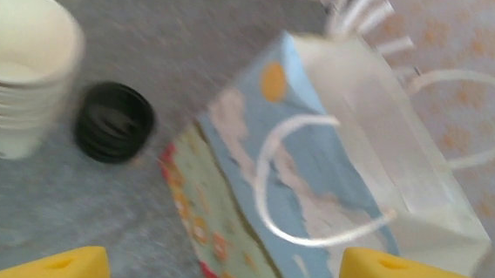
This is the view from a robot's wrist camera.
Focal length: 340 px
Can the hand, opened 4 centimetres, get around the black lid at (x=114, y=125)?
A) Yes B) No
B) No
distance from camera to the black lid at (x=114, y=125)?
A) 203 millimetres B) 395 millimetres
B) 395 millimetres
